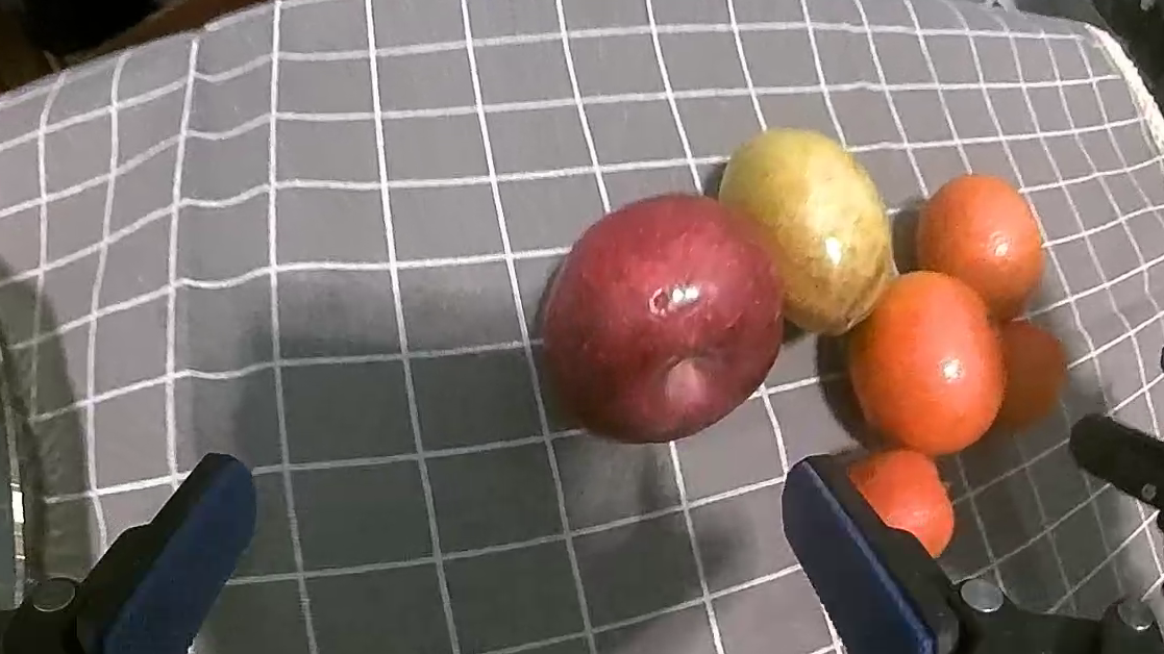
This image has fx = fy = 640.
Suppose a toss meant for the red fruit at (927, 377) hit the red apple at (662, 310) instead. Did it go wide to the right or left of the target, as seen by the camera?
left

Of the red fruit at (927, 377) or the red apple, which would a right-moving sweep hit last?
the red fruit

